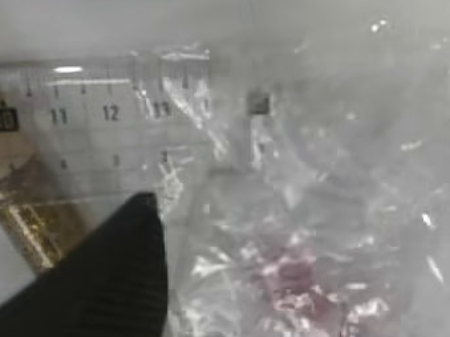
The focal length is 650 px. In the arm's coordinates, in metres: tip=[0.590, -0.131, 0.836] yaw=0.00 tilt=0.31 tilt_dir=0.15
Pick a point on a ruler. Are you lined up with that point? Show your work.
Ruler: at (37, 128)
Spot straight below the gripper: (277, 152)
Error right in the image ≈ -0.047 m
Error up in the image ≈ 0.009 m
Image right, in the arm's axes = (cos(yaw), sin(yaw)) = (cos(0.00), sin(0.00)) = (1.000, 0.000)
Image up, in the arm's axes = (-sin(yaw), cos(yaw)) = (0.000, 1.000)
Move = error right × image right + error up × image up = -0.047 × (1.000, 0.000) + 0.009 × (0.000, 1.000) = (-0.047, 0.009) m
Goal = tip + move = (0.590, -0.131) + (-0.047, 0.009) = (0.543, -0.122) m
Distance to move = √((-0.047)² + 0.009²) = 0.048 m
Lined up (within 0.02 m)? 0.048 ≥ 0.02, so no
